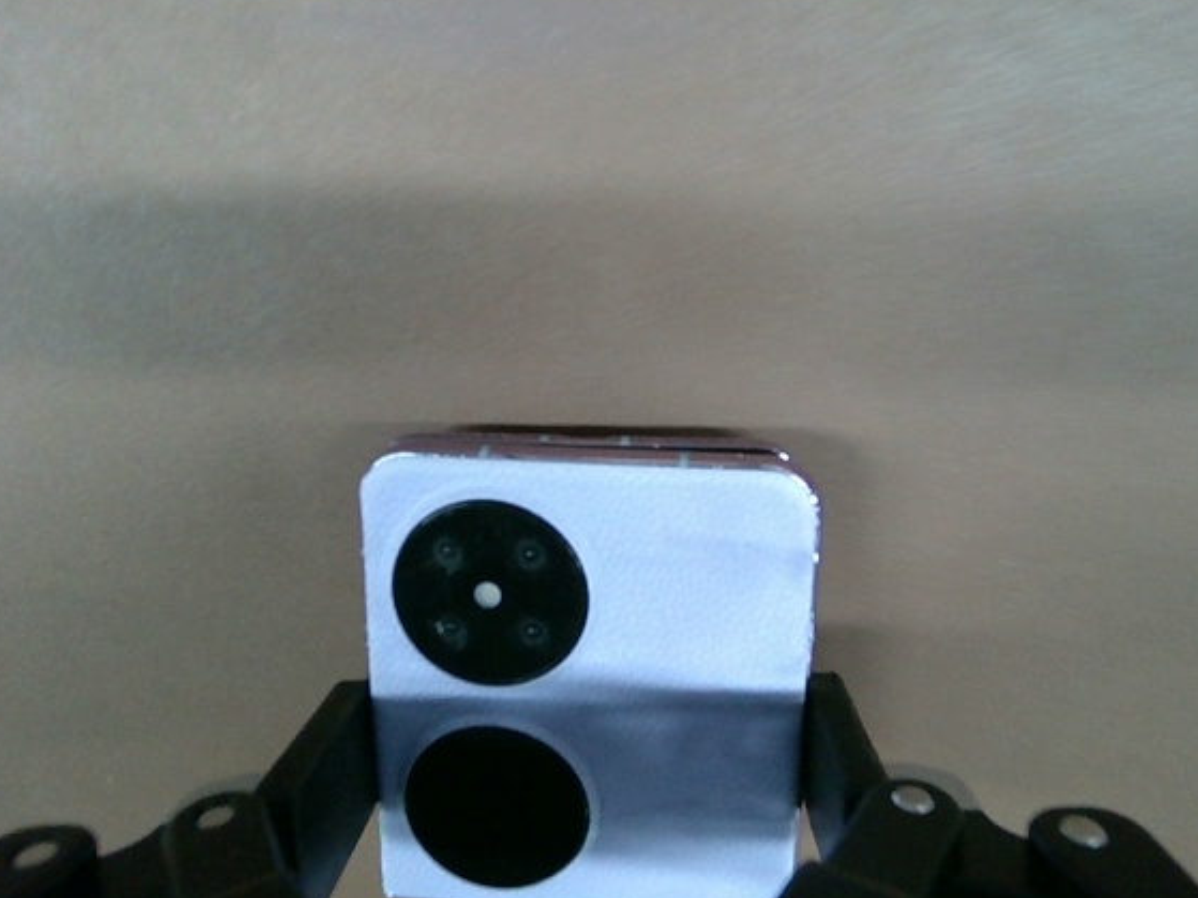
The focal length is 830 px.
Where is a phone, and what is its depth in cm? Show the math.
Location: (592, 594)
Edge pixels: (371, 668), (809, 668)
Span in the image = 809 - 371 = 438 px
True span: about 7.0 cm
Depth = focal length * true span / span in the image = 830 * 7.0 / 438 = 13.3 cm
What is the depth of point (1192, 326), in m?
0.137
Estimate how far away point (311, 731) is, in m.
0.131
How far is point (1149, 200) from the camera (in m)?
0.132
